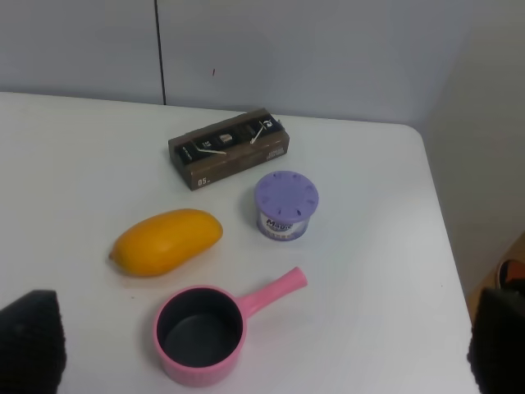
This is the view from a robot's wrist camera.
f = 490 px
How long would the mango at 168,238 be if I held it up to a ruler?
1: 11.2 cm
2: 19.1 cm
1: 11.2 cm
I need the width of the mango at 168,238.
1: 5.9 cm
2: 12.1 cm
1: 5.9 cm
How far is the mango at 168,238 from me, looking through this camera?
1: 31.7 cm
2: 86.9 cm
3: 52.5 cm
3: 52.5 cm
